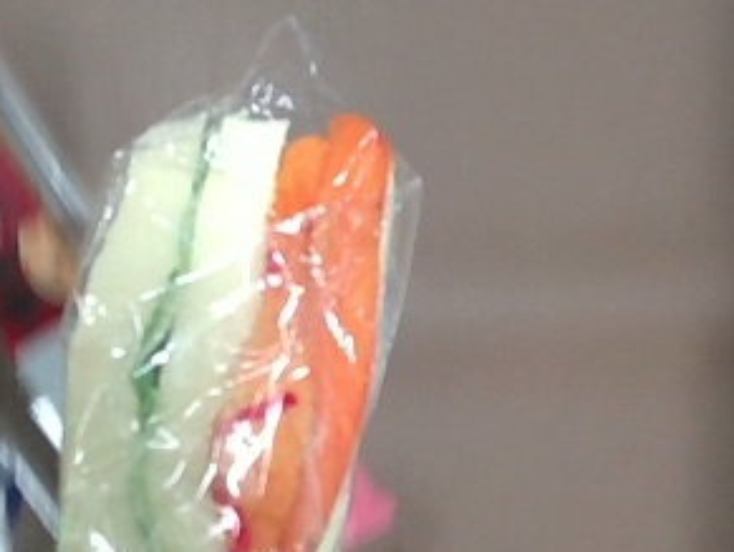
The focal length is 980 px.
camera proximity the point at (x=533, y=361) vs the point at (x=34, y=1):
point at (x=34, y=1)
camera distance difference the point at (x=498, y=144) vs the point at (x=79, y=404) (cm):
40.3
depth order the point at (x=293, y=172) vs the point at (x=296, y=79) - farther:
point at (x=296, y=79)
